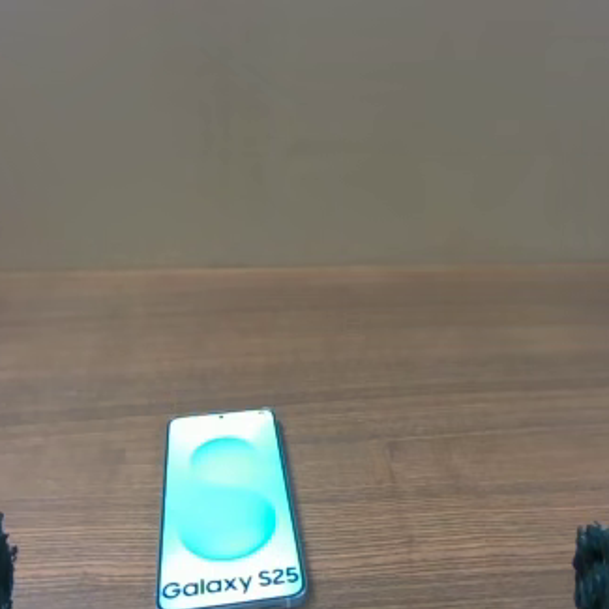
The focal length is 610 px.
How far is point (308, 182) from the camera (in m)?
0.587
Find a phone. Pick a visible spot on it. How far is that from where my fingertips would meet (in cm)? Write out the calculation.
Where the fingertips would meet: at (300, 554), depth ≈ 9.5 cm
Phone: at (233, 570), depth ≈ 28.8 cm
Forward = object depth − fingertip depth = 28.8 − 9.5 = 19.3 cm
Right of the fingertips ≈ -3.4 cm
Down from the fingertips ≈ 7.6 cm
Straight-line distance = √(forward² + right² + down²) = √(19.3² + (-3.4)² + 7.6²) = 21.0 cm
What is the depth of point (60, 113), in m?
0.540
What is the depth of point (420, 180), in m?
0.593
